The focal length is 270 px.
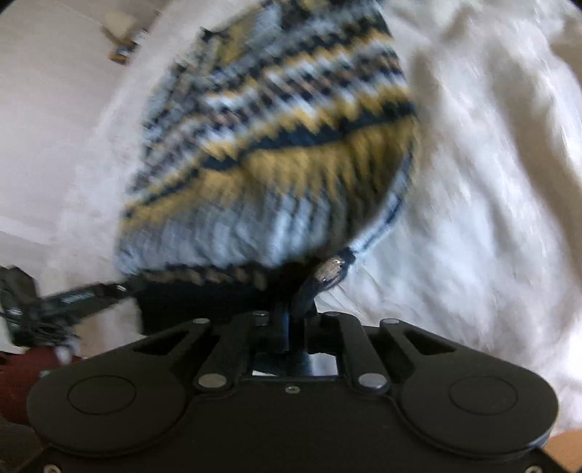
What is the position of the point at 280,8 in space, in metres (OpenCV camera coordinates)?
(-0.021, -0.307, 0.265)

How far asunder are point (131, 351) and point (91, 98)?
6.520 feet

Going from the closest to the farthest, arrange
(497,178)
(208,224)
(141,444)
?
(141,444), (497,178), (208,224)

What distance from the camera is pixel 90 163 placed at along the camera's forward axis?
0.570m

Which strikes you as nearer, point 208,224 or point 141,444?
point 141,444

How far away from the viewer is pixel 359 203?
153 millimetres

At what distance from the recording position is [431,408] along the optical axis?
43 mm

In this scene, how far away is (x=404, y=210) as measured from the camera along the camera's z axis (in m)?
0.137

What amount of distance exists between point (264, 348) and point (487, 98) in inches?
7.16

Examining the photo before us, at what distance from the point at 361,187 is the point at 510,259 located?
94mm

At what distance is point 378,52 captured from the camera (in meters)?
0.164

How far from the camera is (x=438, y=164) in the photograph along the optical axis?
5.13 inches

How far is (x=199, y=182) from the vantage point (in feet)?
0.765

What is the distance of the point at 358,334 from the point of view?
0.259ft

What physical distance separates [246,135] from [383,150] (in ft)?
0.387

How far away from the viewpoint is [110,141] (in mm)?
519

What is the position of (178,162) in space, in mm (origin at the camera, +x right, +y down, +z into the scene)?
(-128, -82, 268)

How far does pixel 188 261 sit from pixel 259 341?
0.148 meters

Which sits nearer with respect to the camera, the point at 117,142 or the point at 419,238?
the point at 419,238

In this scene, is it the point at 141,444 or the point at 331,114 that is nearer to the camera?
the point at 141,444

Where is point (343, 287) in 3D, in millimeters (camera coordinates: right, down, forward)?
(26, 27, 145)

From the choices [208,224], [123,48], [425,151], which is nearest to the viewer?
[425,151]

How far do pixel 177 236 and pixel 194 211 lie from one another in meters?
0.028
